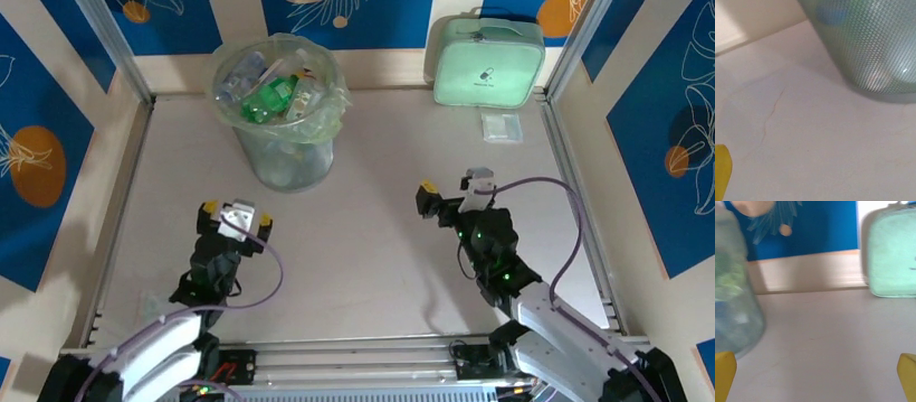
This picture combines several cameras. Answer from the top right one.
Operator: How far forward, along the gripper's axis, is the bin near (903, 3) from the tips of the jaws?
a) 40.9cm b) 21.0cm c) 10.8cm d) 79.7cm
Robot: c) 10.8cm
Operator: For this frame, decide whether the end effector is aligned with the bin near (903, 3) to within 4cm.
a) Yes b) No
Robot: b) No
